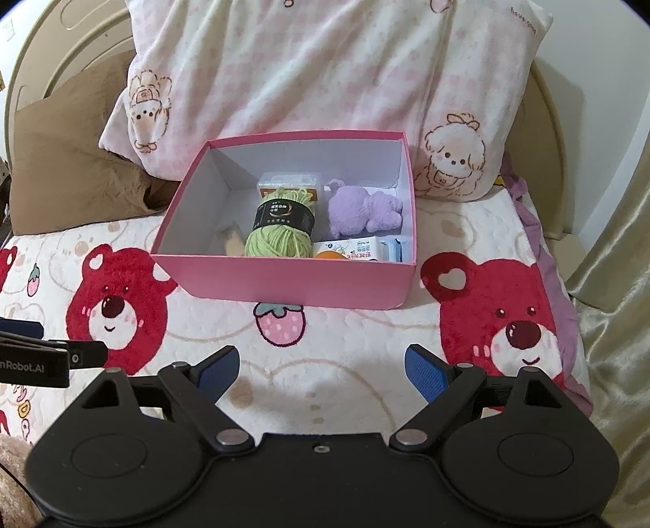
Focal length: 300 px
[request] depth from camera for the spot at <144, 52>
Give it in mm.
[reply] 303 millimeters
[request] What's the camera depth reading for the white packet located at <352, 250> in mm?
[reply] 352 millimeters
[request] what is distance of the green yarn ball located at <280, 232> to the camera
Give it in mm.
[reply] 335 millimeters
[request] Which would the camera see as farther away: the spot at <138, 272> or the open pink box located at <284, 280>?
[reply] the spot at <138, 272>
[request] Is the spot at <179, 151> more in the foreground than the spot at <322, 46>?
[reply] nope
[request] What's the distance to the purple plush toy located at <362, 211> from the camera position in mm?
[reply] 383 millimeters
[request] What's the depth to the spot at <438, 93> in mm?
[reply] 326 millimeters
